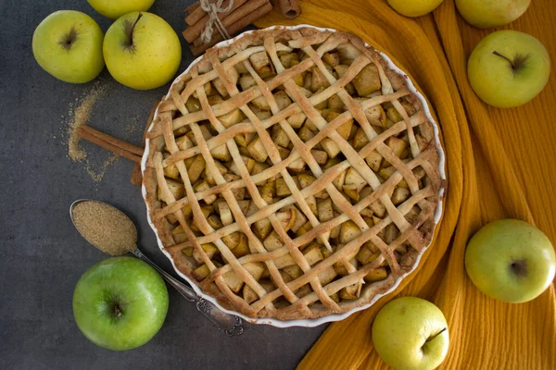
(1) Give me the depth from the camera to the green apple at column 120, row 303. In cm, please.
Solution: In this image, the depth of the green apple at column 120, row 303 is roughly 64.9 cm.
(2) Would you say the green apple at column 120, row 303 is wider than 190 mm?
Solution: nope
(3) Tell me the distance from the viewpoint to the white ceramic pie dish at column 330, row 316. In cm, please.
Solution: The white ceramic pie dish at column 330, row 316 is at a depth of 61.1 cm.
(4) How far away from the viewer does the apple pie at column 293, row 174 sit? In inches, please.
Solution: From the viewpoint of this photo, the apple pie at column 293, row 174 is 24.2 in away.
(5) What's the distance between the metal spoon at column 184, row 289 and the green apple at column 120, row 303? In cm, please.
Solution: The metal spoon at column 184, row 289 and the green apple at column 120, row 303 sit about 6.4 cm from each other.
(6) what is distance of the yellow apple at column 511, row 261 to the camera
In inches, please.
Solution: Measured from the camera, the yellow apple at column 511, row 261 is 25.3 in away.
